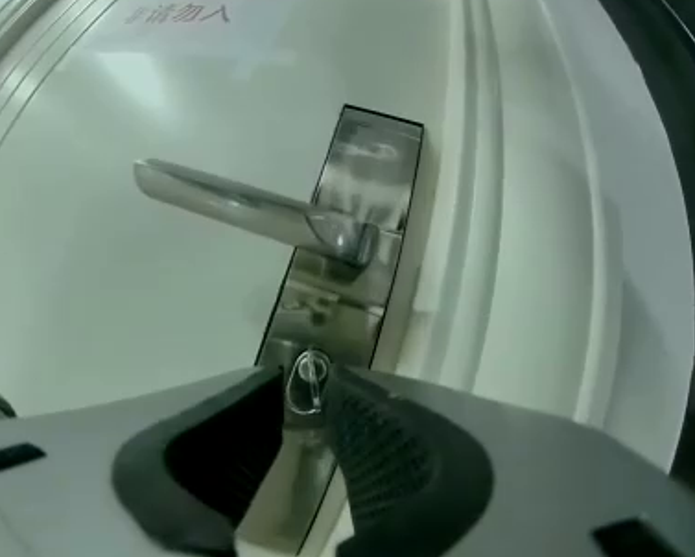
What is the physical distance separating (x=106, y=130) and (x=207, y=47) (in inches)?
5.59

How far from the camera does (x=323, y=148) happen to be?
20.1 centimetres

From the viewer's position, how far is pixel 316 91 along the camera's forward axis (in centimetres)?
21.2

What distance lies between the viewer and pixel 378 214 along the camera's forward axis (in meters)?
0.187

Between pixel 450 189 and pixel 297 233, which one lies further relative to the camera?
pixel 450 189

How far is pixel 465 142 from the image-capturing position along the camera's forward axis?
0.586 ft

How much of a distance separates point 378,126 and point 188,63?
0.214 m

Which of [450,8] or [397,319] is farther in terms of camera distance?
[450,8]

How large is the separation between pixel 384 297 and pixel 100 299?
20.8cm

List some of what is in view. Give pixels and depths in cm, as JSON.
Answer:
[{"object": "silver lock plate", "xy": [375, 159], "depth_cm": 19.7}, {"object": "white door", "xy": [87, 117], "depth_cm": 18.7}, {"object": "small key", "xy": [306, 379], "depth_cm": 16.4}, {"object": "lever handle", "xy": [233, 205], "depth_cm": 12.4}]

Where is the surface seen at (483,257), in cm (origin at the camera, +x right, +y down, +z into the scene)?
(8.2, -1.1, 16.2)

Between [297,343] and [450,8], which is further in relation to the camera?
[450,8]

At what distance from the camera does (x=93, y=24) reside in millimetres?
207

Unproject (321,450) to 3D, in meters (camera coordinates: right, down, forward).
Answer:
(-0.013, 0.104, 0.158)

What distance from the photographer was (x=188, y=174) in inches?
4.73

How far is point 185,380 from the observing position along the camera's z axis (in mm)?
164

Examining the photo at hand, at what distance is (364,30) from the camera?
0.233 metres

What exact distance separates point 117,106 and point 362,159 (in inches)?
10.26
